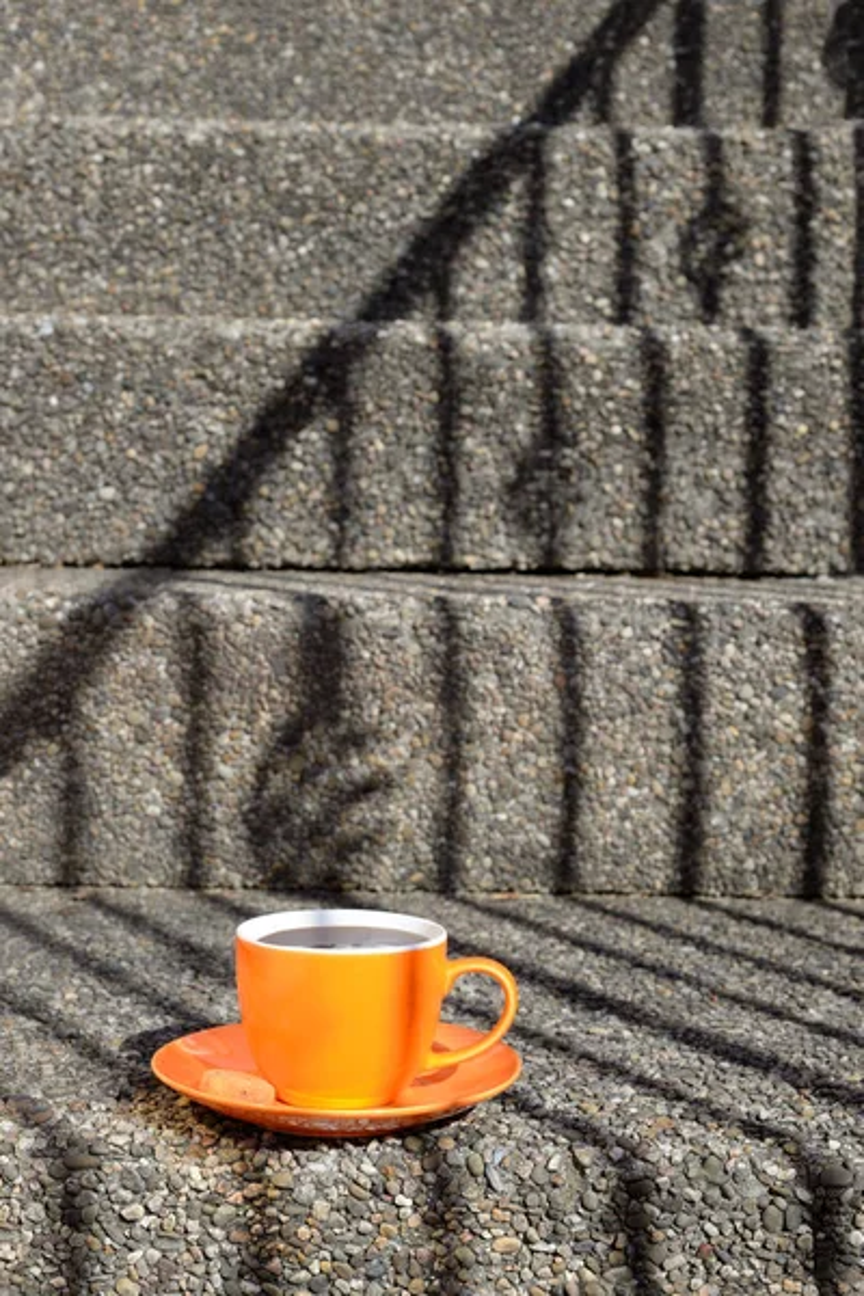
Q: Give me the depth of the orange saucer at column 260, row 1104.
[A] 1.0 meters
[B] 0.3 meters
[C] 0.5 meters
[D] 0.1 meters
A: A
Q: Give me the depth of the white cup interior rim at column 338, row 921.
[A] 0.5 meters
[B] 1.0 meters
A: B
Q: Give me the depth of the point at column 508, row 834.
[A] 1.4 meters
[B] 2.6 meters
A: A
Q: Give me the depth of the orange cup at column 351, row 1003.
[A] 1.0 meters
[B] 0.3 meters
[C] 0.2 meters
[D] 0.5 meters
A: A
Q: Give me the depth of the point at column 711, row 649.
[A] 1.4 meters
[B] 0.7 meters
A: A
Q: Give me the depth of the point at column 193, row 605.
[A] 2.8 meters
[B] 1.4 meters
A: B
Q: Give an estimate of the distance between the orange cup at column 351, row 1003 and the point at column 193, row 605.
[A] 0.2 meters
[B] 0.5 meters
A: B
